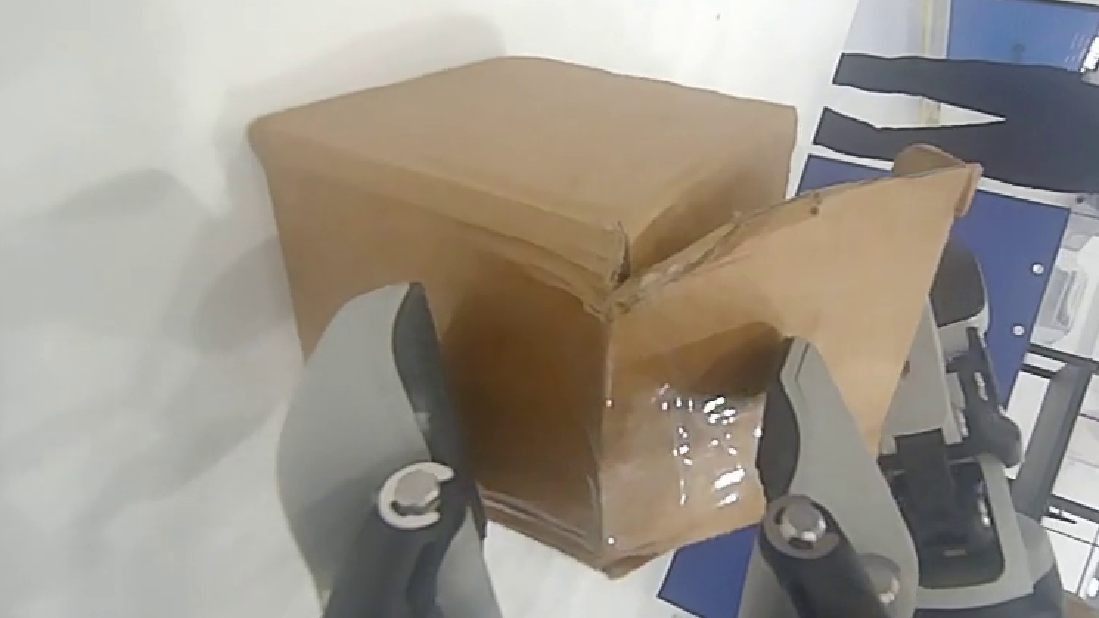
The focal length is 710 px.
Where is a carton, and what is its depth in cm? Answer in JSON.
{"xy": [542, 217], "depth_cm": 10.6}
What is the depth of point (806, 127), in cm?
48.6
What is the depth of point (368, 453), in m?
0.096
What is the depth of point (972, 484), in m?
0.192
